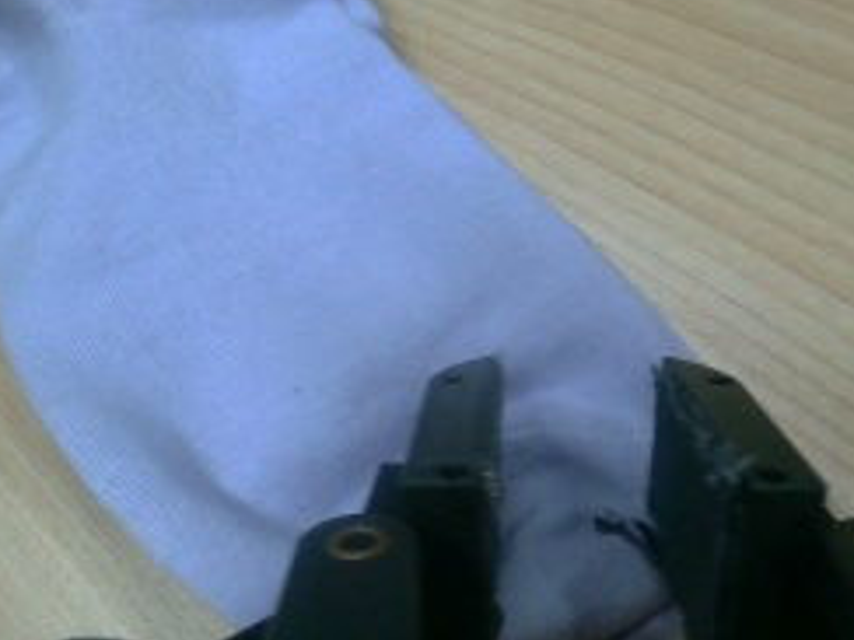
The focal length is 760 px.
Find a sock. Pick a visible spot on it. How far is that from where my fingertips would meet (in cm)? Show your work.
Where the fingertips would meet: pixel (563, 435), depth ≈ 11.2 cm
Sock: pixel (250, 236), depth ≈ 11.6 cm
Ahead = object depth - fingertip depth = 11.6 - 11.2 = 0.4 cm
Right of the fingertips ≈ -4.7 cm
Down from the fingertips ≈ -3.0 cm
Straight-line distance = √(ahead² + right² + down²) = √(0.4² + (-4.7)² + (-3.0)²) = 5.6 cm
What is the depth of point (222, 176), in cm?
12.2
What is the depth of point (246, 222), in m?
0.117
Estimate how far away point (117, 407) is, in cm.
10.1
